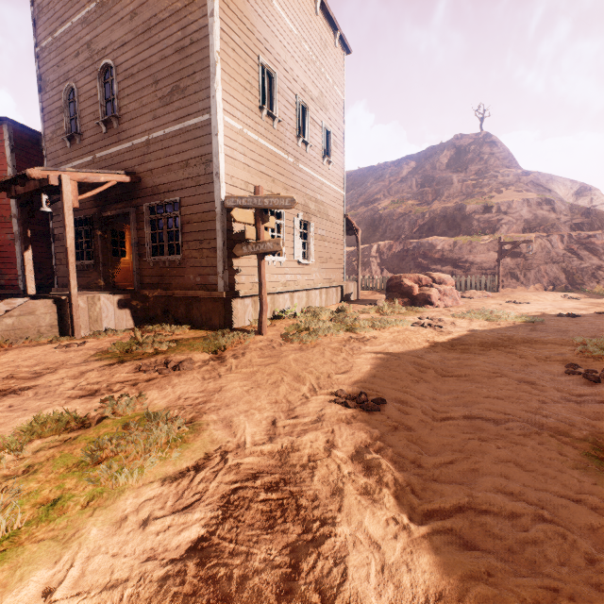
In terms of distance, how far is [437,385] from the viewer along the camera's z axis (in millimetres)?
4012

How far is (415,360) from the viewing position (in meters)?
4.89

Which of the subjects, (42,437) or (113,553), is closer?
(113,553)

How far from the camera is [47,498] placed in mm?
2062

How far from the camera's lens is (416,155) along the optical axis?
161ft

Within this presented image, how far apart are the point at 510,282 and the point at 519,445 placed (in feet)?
61.6

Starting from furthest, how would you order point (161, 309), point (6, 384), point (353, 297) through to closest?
point (353, 297) → point (161, 309) → point (6, 384)

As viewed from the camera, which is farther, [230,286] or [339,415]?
[230,286]

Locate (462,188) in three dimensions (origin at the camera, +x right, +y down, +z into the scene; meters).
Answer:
(17.15, -12.12, 32.19)

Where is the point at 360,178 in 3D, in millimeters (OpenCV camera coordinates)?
(10408, -22086, 54156)

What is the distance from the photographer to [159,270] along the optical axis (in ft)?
26.8

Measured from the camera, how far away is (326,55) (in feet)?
37.9

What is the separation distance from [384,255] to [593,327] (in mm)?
16630

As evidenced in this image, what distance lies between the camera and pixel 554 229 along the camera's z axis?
835 inches

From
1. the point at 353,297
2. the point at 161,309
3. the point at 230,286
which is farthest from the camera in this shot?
the point at 353,297

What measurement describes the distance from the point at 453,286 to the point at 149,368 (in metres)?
11.9

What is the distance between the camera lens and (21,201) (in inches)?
305

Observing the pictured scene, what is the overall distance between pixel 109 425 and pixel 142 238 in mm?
6666

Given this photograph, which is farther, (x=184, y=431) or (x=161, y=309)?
(x=161, y=309)

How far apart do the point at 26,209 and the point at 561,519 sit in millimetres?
11247

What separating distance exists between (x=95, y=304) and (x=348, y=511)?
7.83m

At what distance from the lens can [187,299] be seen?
26.0 feet

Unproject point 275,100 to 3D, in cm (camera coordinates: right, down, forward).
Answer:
(-78, -581, 871)
